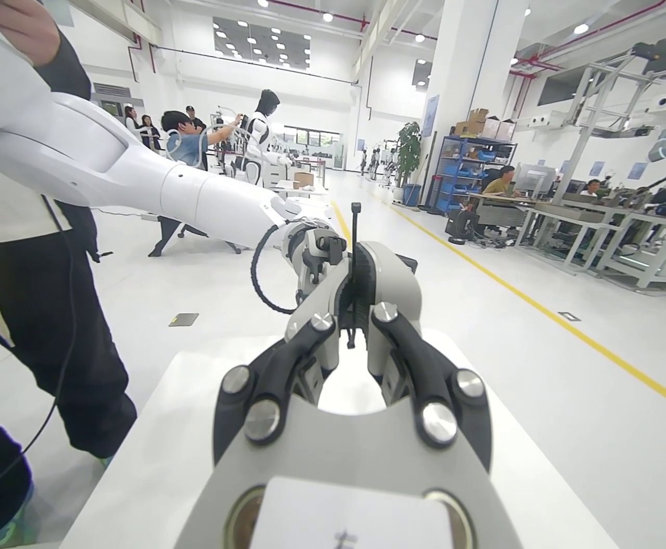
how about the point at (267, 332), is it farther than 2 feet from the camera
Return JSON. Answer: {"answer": true}
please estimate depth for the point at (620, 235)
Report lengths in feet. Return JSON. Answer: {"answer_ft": 9.1}
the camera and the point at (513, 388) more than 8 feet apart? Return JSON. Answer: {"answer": false}
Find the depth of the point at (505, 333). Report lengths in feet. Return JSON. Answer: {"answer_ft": 5.7}
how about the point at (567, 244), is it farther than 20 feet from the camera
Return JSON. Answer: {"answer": false}
